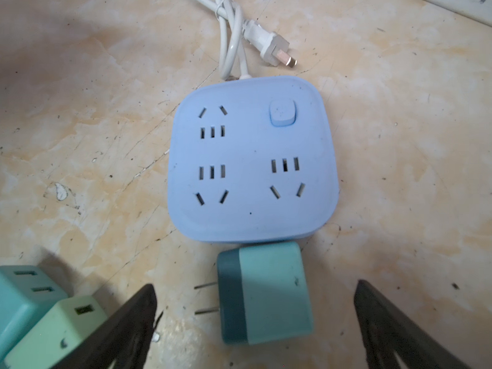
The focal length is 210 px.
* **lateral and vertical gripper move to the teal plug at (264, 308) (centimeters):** 1 right, 1 down
